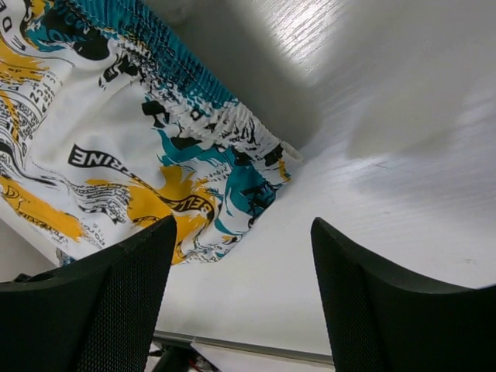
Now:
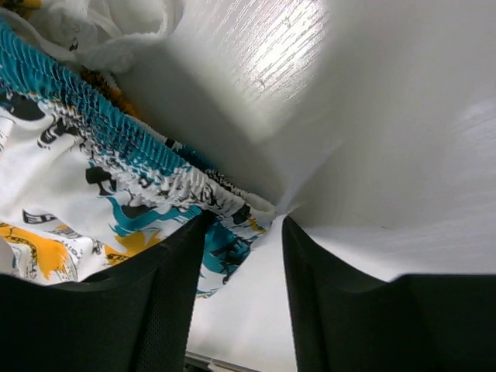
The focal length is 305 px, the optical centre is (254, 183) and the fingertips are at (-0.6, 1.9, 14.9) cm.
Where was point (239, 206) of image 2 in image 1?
[273, 146]
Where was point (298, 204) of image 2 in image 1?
[323, 154]
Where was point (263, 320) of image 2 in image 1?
[257, 282]
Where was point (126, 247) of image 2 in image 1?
[166, 180]
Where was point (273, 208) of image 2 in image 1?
[301, 157]
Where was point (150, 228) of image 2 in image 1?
[187, 166]
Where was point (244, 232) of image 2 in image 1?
[272, 176]
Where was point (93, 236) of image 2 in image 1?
[136, 169]
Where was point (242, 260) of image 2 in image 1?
[268, 205]
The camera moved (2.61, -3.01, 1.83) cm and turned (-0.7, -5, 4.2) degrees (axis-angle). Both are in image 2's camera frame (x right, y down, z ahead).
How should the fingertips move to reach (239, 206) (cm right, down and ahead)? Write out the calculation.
Match in image 1: (273, 146)
Lens distortion: small
With the camera's turn undone = (273, 146) rotated by (0.7, 5, -4.2) degrees = (297, 140)
Parallax in y = 140 − 206 = -66 px
Pixels from centre = 140 − 183 = -43 px
Depth = (focal length × move down − pixels from centre × move ahead) / parallax = (305 × (-3.01) − (-43) × 1.83) / (-66) = (-918.05 − (-78.69)) / (-66) = -839.36 / (-66) = 12.7 cm
Right of the camera = (x − centre x) × depth / focal length = (239 − 254) × 12.7 / 305 = -0.6 cm
Down from the camera = (y − centre y) × depth / focal length = (206 − 183) × 12.7 / 305 = 1.0 cm
Offset = (right, down, depth) − fingertips = (-0.6, 1.0, 12.7) − (-0.6, 1.9, 14.9) = (0.0, -0.9, -2.2) cm
If I closed now, would that point be between the fingertips? no
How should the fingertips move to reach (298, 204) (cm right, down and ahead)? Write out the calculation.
Match in image 1: (323, 154)
Lens distortion: small
With the camera's turn undone = (323, 154) rotated by (0.7, 5, -4.2) degrees = (349, 143)
Parallax in y = 143 − 204 = -61 px
Pixels from centre = 143 − 183 = -40 px
Depth = (focal length × move down − pixels from centre × move ahead) / parallax = (305 × (-3.01) − (-40) × 1.83) / (-61) = (-918.05 − (-73.2)) / (-61) = -844.85 / (-61) = 13.8 cm
Right of the camera = (x − centre x) × depth / focal length = (298 − 254) × 13.8 / 305 = 2.0 cm
Down from the camera = (y − centre y) × depth / focal length = (204 − 183) × 13.8 / 305 = 1.0 cm
Offset = (right, down, depth) − fingertips = (2.0, 1.0, 13.8) − (-0.6, 1.9, 14.9) = (2.6, -0.9, -1.1) cm
If I closed now, would that point be between the fingertips? maybe
